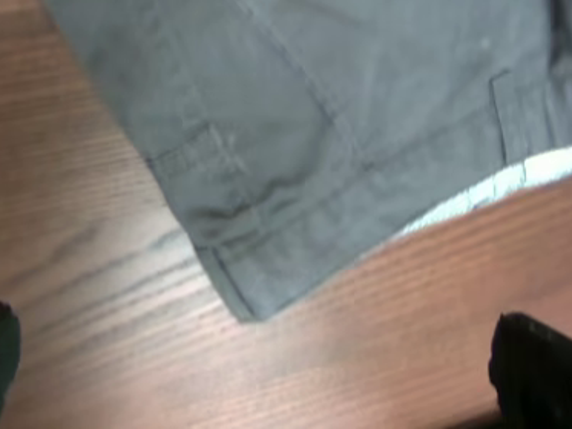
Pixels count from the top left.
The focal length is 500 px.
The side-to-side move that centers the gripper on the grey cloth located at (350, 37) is 4 centimeters to the right.
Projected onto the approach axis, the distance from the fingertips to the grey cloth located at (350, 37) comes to 14 centimeters.
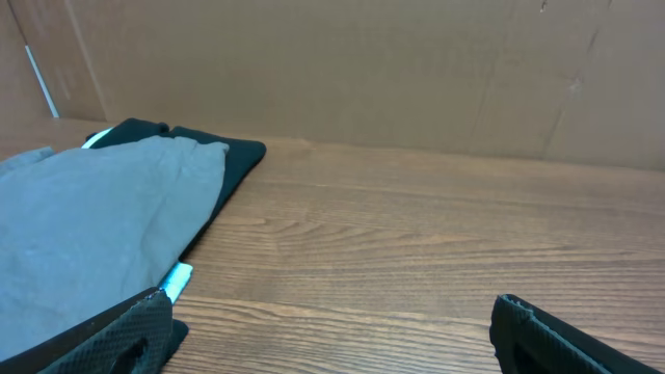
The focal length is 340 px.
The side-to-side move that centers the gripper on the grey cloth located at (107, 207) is 21 centimeters to the left.
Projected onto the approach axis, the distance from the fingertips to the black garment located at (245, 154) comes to 40 centimeters.
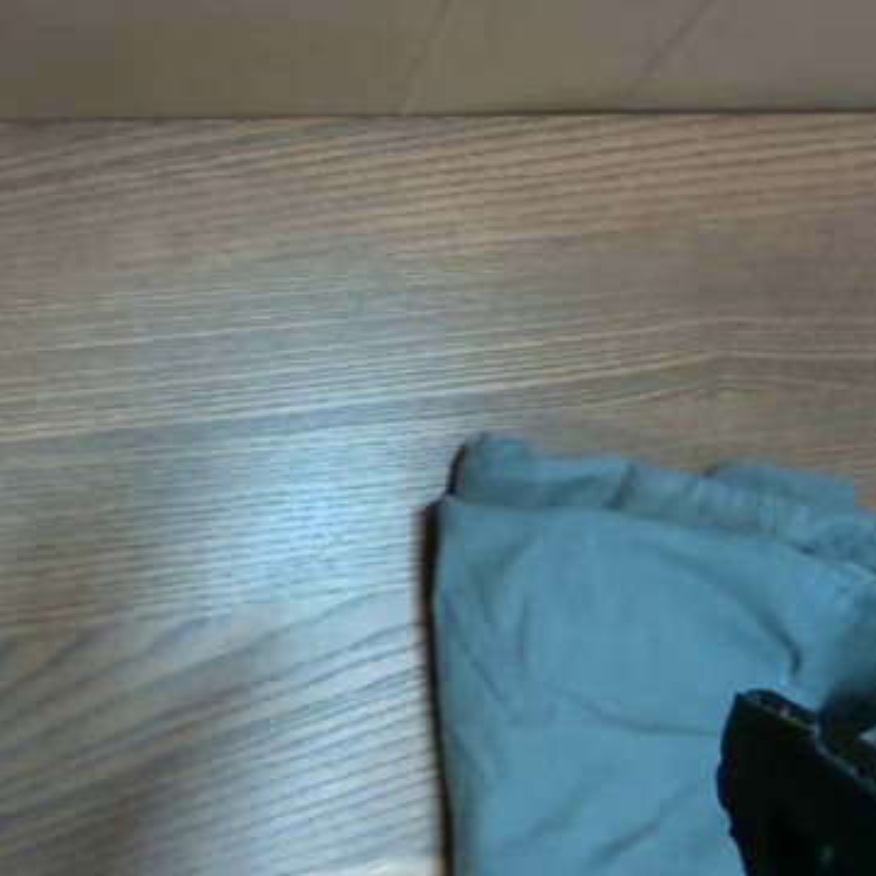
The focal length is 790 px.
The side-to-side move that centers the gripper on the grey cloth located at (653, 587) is 15 centimeters to the right.
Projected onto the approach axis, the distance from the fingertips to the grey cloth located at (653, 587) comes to 26 centimeters.
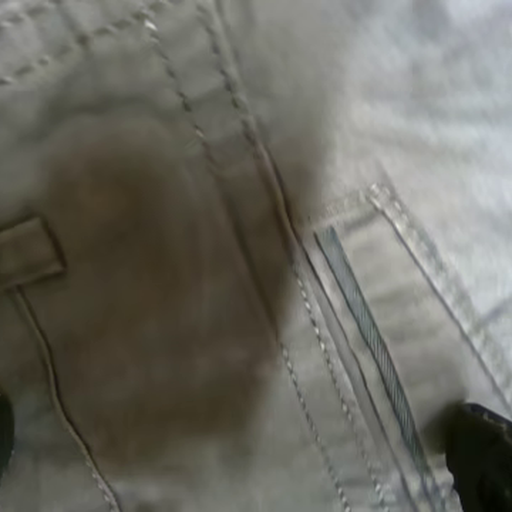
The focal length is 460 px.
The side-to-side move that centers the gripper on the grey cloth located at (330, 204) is 2 centimeters to the right.
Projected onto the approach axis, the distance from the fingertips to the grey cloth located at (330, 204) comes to 2 centimeters.
